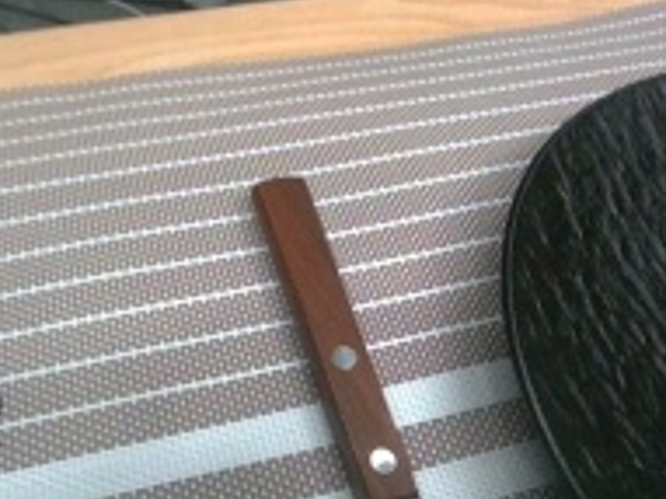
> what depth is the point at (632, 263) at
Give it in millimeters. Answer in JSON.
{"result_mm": 207}
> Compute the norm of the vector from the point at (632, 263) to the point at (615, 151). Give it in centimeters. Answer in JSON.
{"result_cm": 3.7}
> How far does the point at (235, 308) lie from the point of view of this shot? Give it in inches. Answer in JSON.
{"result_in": 8.0}
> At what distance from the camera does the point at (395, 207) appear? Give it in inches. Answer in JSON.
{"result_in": 9.1}
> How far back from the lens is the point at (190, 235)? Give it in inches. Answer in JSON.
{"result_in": 8.6}
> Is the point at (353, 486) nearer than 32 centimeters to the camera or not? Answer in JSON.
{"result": true}
